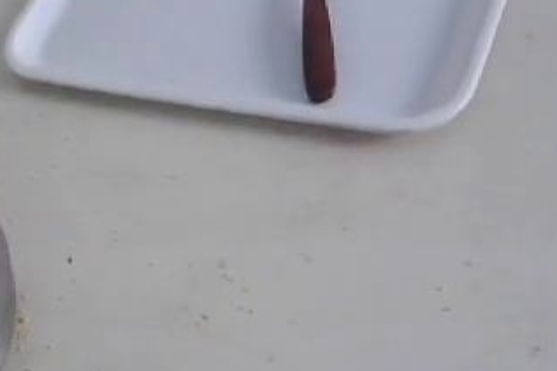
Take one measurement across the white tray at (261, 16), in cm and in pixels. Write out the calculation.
Actual span ≈ 26.1 cm
Opposite edges: (20, 16), (499, 16)
Span in the image = 499 - 20 = 479 px
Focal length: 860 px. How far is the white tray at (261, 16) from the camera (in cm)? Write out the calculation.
Distance from the camera = focal length * actual span / span in the image = 860 * 26.1 / 479 = 46.9 cm
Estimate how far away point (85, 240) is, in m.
0.418
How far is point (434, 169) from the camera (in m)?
0.387
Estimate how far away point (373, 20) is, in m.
0.438
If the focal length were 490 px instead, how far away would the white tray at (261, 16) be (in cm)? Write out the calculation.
Distance from the camera = focal length * actual span / span in the image = 490 * 26.1 / 479 = 26.7 cm
